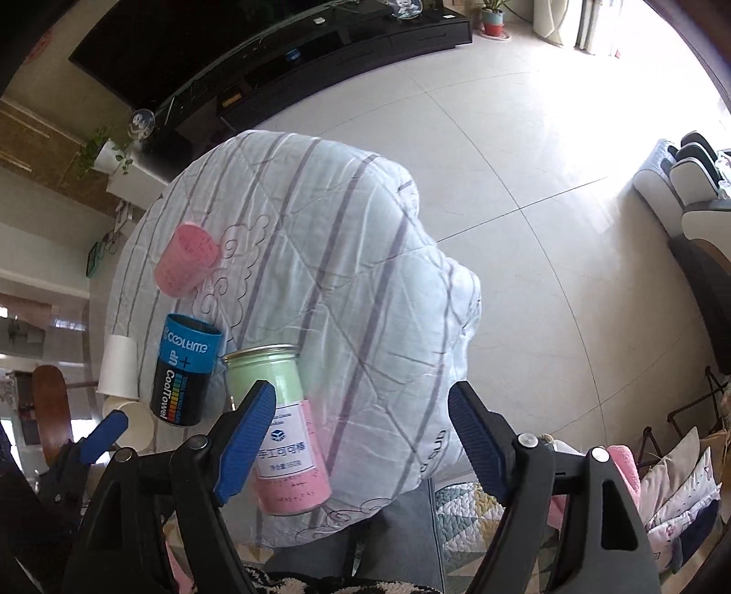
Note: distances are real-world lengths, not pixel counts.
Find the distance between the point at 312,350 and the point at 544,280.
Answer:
91.9 cm.
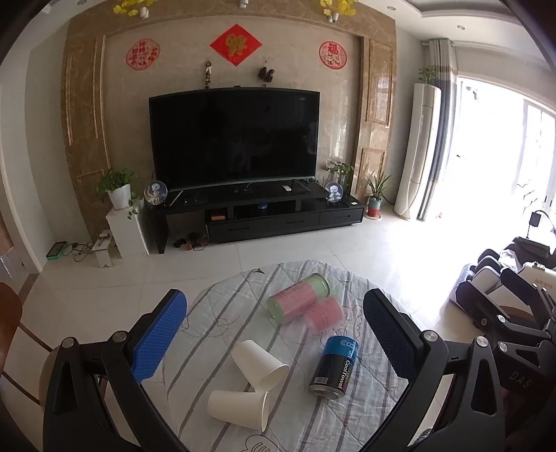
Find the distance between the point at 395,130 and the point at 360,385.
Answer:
267.5 cm.
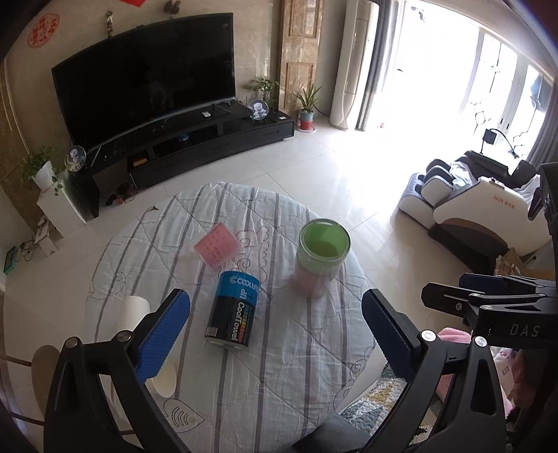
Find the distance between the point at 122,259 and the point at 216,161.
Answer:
159.2 cm.
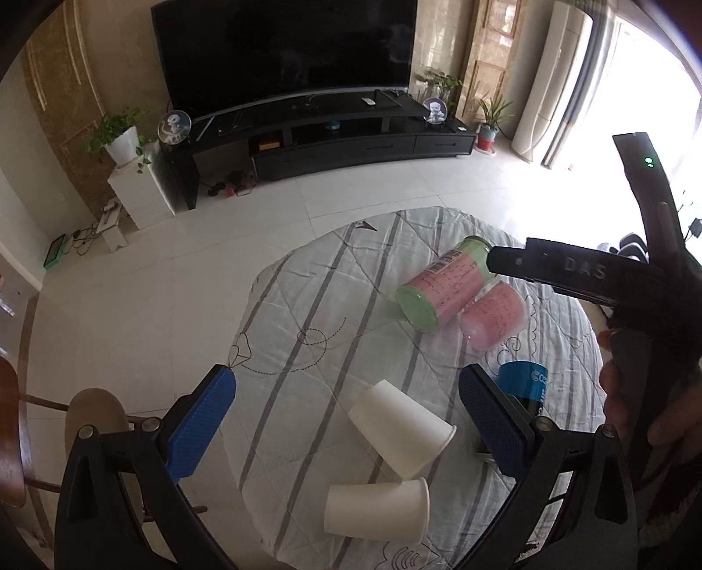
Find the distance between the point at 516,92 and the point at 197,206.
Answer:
279.6 cm.
